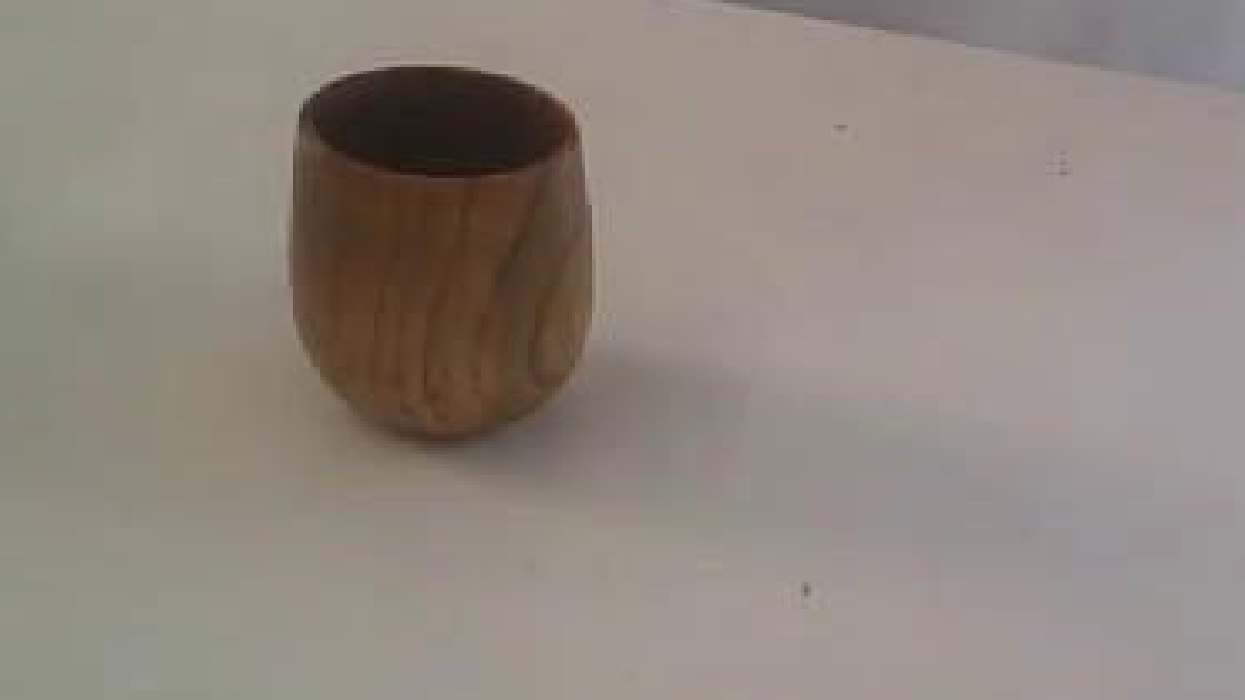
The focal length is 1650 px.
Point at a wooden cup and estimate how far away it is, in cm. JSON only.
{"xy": [442, 247], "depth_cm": 38.4}
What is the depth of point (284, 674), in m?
0.359
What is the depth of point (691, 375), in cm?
47.6
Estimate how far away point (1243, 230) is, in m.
0.595
